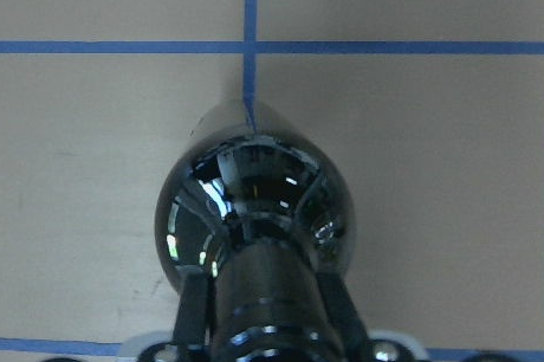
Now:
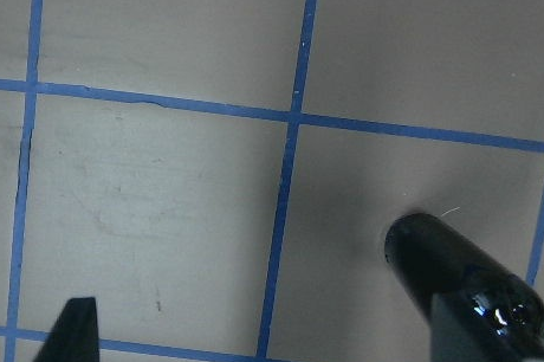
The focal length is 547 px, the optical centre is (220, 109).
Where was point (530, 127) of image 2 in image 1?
out of view
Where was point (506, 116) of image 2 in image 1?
out of view
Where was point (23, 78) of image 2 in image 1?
hidden
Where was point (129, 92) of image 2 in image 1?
hidden
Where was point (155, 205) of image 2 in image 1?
out of view
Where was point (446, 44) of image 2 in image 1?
out of view
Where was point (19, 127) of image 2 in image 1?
out of view
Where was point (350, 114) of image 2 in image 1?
out of view
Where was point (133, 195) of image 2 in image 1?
out of view
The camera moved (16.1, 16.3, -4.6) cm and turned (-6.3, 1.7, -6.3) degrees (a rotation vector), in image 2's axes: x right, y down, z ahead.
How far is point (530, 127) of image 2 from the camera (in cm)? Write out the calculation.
Same point in image 1: out of view, so can't triangulate
Depth ≈ 49.5 cm
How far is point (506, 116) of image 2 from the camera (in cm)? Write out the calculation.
Same point in image 1: out of view, so can't triangulate
Depth ≈ 49.4 cm
